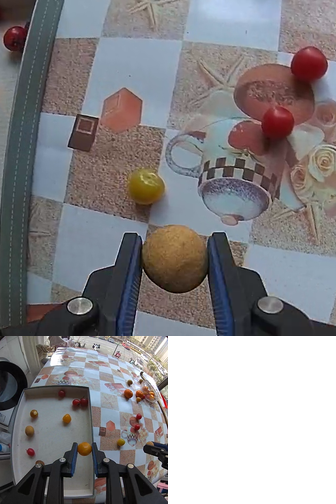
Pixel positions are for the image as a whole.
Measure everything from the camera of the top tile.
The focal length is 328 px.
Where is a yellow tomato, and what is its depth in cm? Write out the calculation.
Position in the image: (145, 185)
Endpoints: (133, 171), (156, 202)
Span in the image = sqrt((156 - 133)^2 + (202 - 171)^2) = 39 px
Actual span: about 2.4 cm
Depth = focal length * actual span / span in the image = 328 * 2.4 / 39 = 20.2 cm
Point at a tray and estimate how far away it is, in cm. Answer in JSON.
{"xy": [34, 54], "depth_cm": 22.1}
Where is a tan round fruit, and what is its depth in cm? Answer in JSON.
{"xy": [174, 259], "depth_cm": 10.7}
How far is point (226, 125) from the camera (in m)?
0.208
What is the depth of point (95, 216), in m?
0.223
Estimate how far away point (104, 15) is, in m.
0.238
